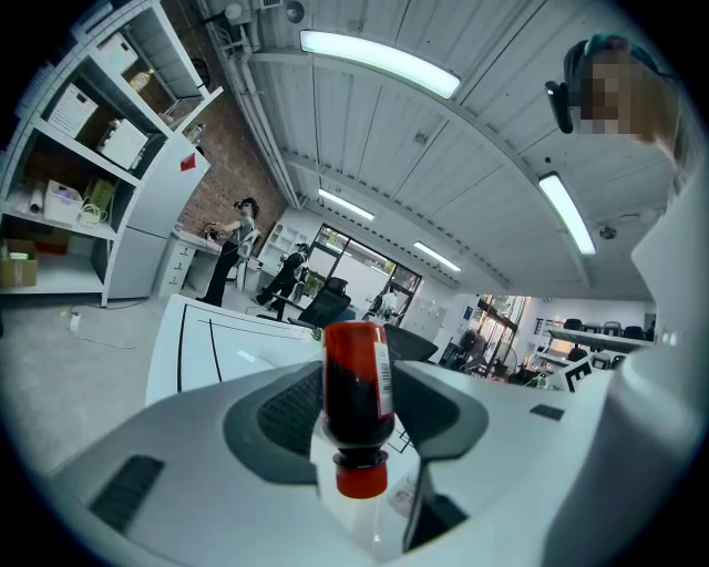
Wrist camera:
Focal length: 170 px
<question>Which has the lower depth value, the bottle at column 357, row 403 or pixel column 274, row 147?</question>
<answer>For the bottle at column 357, row 403 versus pixel column 274, row 147, closer to the camera is the bottle at column 357, row 403.</answer>
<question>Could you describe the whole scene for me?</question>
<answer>A wide, round-edged view looks out from a gripper that is holding an upside-down bottle with a red cap above a white table. Behind it is a large room with a white ribbed ceiling, long bright lights, a brick wall and shelves on both sides. A few people are in the room, including one close by at the upper right whose face is blurred out.</answer>
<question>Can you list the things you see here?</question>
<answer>There's a bottle in a gripper, a white table, shelves with boxes, office chairs, ceiling lights, a brick wall, windows and a few people.</answer>
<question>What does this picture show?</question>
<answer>A gripper holds a dark bottle with a red cap upside down over a white table in a bright workshop-like room.</answer>
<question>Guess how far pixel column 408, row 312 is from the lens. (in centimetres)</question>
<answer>By my estimate, pixel column 408, row 312 is 444 centimetres from the camera.</answer>
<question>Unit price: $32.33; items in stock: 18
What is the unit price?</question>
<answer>The unit price is $32.33.</answer>
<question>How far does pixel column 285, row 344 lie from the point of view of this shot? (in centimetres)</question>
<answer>The camera depth at pixel column 285, row 344 is 51 centimetres.</answer>
